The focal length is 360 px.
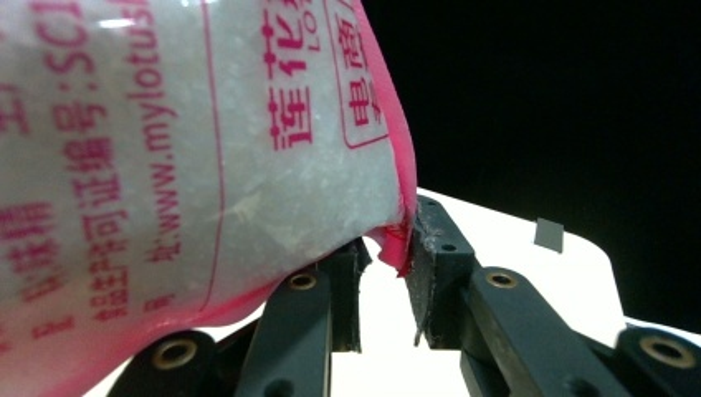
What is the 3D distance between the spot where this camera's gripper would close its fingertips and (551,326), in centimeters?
6.1

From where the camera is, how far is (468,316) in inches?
2.93

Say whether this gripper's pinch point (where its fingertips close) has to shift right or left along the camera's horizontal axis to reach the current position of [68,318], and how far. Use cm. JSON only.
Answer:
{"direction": "left", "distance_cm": 4.7}

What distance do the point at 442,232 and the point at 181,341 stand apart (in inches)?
2.30

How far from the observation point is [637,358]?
54 mm

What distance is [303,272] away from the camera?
0.075 m

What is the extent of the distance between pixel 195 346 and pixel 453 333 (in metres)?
0.055

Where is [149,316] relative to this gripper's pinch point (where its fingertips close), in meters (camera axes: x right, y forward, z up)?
(-0.041, -0.058, -0.011)

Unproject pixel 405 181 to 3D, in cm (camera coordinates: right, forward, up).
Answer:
(1.3, 8.7, 0.4)

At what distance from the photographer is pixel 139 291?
52mm

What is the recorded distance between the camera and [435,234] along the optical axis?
84 millimetres

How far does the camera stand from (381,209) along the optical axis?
0.080 meters

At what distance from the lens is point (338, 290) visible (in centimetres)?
7.9

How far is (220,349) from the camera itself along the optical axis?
6.1cm

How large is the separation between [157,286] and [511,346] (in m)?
0.055

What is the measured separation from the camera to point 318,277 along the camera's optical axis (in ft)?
0.239

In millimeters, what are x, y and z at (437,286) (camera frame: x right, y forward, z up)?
(19, 78, -19)

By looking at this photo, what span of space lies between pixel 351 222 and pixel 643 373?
5.2 cm

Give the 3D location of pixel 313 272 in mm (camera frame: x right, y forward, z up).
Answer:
(-8, 75, -15)

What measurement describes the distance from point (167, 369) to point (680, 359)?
77mm
